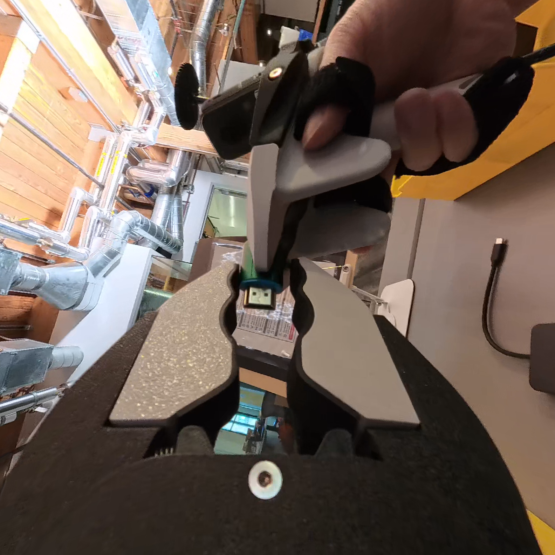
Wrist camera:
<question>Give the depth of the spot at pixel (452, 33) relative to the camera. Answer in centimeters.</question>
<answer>13.8</answer>
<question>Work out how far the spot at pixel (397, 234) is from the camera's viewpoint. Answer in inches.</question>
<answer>28.2</answer>
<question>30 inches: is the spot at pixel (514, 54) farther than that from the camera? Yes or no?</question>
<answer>No</answer>
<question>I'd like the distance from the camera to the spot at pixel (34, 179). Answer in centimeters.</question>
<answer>261.6</answer>
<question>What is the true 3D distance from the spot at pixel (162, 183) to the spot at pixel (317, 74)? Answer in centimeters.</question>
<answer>366.3</answer>
